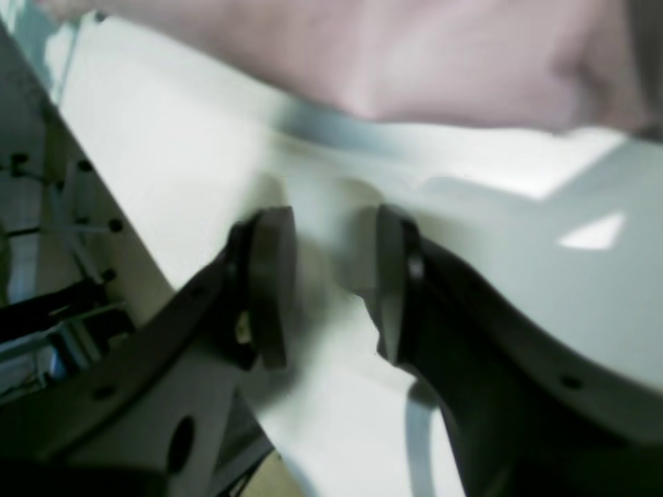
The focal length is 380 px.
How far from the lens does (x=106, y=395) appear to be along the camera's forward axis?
0.06 meters

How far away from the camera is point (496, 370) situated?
0.06 m

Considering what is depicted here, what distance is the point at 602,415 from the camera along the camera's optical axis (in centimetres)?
4.8

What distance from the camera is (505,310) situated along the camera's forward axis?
0.07m

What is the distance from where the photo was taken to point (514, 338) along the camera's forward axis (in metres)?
0.07

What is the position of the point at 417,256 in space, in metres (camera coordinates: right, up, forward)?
(0.019, -0.002, 0.085)

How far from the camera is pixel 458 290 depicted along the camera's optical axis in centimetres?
7.7

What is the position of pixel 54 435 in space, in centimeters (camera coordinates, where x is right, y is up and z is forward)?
(-3.5, -2.4, 4.7)

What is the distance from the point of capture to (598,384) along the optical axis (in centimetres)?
5.5

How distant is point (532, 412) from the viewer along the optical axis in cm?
5.6

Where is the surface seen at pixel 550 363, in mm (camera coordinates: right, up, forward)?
(34, -18, 59)

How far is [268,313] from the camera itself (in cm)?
8.9
